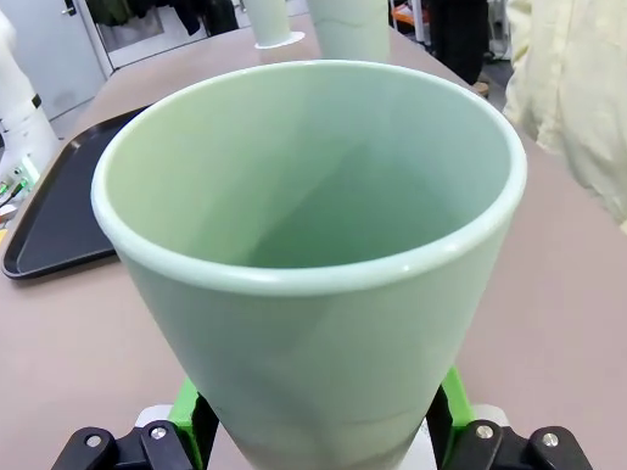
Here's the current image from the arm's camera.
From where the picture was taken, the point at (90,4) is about 3.265 m away.
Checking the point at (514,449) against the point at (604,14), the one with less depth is the point at (514,449).
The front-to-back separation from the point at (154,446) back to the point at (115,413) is 0.153 m.
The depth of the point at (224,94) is 0.105 m.
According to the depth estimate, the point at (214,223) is 0.117 m from the camera.
